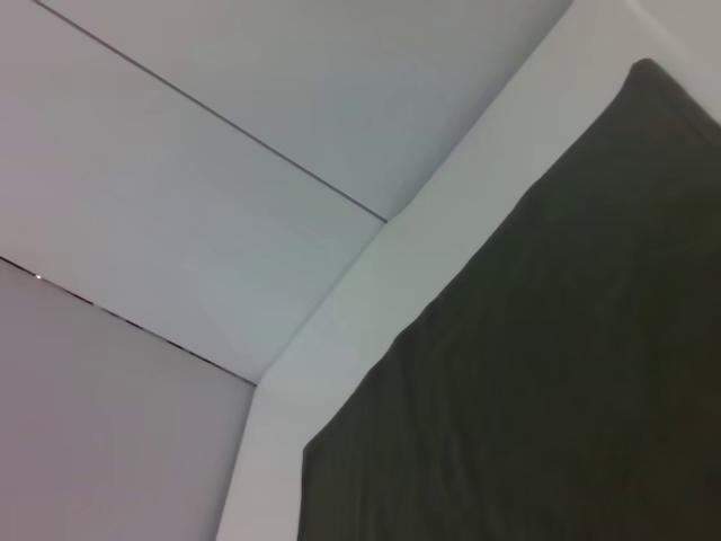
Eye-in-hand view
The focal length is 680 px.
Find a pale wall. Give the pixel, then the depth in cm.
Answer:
(282, 113), 85 cm
